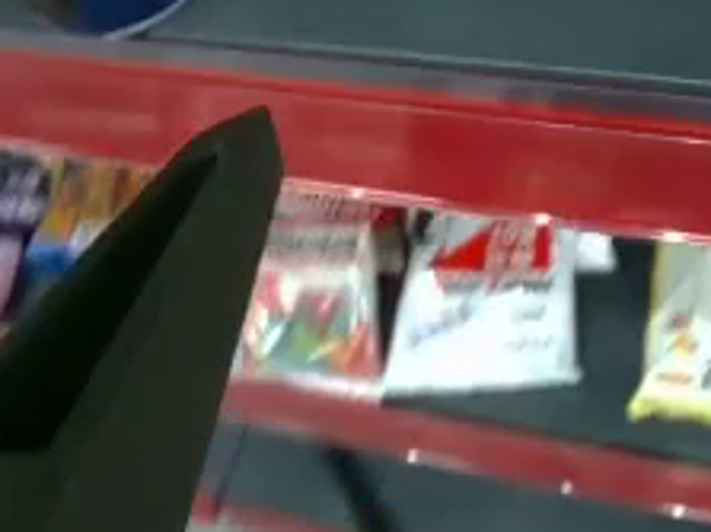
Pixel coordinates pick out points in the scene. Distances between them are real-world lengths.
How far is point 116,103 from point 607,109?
17.4 cm

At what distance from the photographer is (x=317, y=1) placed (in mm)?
342

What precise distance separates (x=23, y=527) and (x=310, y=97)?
26.4cm

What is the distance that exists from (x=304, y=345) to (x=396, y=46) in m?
0.46

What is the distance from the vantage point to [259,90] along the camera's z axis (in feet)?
1.12

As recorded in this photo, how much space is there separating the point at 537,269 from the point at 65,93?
37.7 cm

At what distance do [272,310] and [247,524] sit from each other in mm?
511

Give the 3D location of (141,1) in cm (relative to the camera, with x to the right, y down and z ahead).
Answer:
(-6.7, -8.5, 35.3)

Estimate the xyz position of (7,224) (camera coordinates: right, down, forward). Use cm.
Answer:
(-26.8, -3.6, 91.5)

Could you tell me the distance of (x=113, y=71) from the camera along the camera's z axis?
0.37 metres

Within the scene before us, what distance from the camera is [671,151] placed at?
27.9cm

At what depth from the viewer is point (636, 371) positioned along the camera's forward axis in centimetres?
66.3

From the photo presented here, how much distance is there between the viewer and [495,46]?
30.8cm

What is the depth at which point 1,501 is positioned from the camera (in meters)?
0.08

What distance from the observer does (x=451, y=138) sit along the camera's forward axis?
31.3cm

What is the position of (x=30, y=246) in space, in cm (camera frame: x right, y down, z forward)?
(-24.2, -1.7, 88.0)

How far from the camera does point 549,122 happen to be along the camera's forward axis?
0.29 metres
